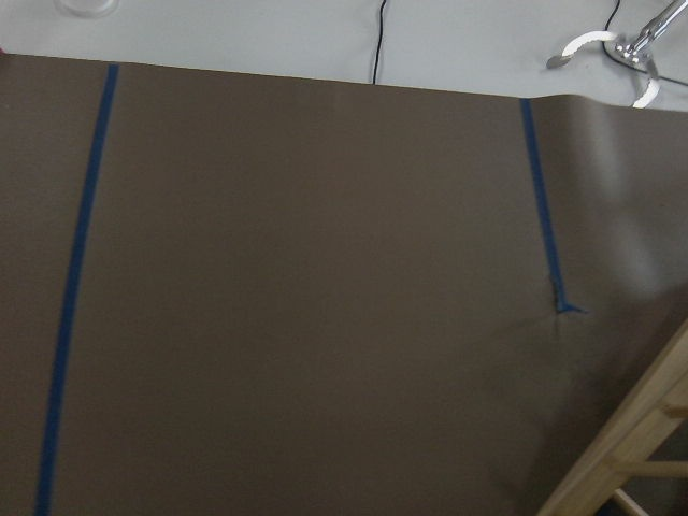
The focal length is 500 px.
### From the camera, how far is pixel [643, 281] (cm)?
40 cm

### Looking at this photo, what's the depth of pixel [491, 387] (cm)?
39 cm

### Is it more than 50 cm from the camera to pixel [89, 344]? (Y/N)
N

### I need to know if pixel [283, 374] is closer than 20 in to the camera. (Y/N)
Y

